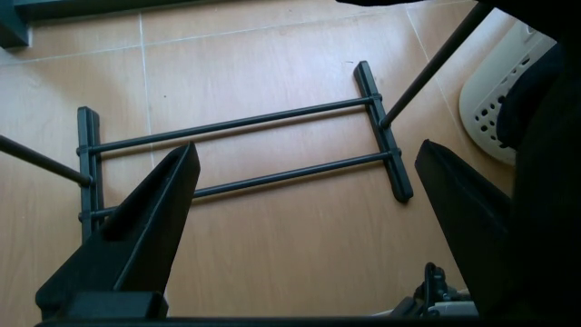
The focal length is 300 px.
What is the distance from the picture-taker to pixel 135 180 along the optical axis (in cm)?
73.6

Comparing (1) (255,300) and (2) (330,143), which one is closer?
(1) (255,300)

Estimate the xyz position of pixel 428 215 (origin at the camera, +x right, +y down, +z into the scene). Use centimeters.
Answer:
(36.1, 13.3, 75.4)

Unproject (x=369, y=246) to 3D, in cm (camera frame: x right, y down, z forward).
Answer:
(20.2, 20.3, 72.4)

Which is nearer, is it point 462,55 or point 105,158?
point 105,158

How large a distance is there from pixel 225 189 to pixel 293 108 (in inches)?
11.43

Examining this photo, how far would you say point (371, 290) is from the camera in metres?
0.695

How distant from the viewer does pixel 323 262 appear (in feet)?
2.317

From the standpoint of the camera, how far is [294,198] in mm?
747

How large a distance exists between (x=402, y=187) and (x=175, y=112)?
0.622m

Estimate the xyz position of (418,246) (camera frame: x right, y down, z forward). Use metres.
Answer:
(0.326, 0.206, 0.732)

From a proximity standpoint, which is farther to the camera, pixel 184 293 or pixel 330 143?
pixel 330 143

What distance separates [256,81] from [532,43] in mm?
620

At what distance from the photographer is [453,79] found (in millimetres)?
888

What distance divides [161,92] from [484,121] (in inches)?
33.34

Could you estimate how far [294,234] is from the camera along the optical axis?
720 millimetres

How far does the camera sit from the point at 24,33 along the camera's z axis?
2.685 feet

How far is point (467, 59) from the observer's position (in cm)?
91.2

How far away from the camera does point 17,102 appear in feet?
2.547

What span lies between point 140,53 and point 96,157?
32.2 centimetres

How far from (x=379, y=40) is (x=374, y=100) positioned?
236 millimetres
